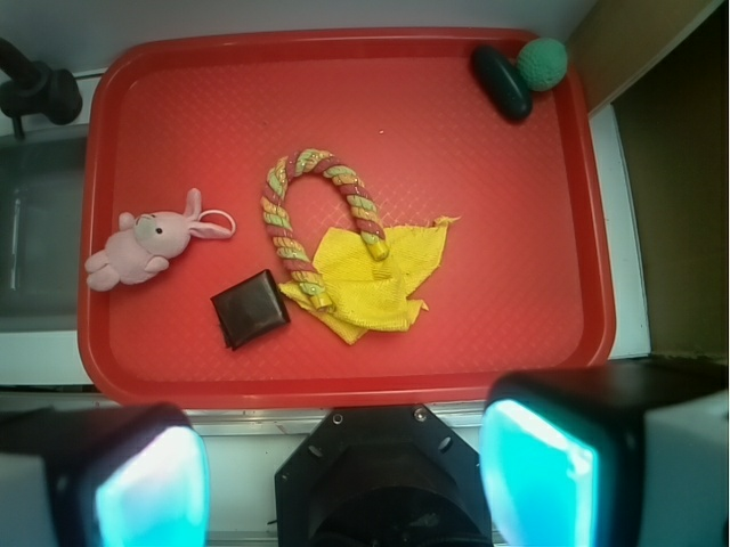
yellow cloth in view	yep
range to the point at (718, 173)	226mm
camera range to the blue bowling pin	not visible
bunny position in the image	(154, 242)
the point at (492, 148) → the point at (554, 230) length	85mm
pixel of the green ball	(543, 62)
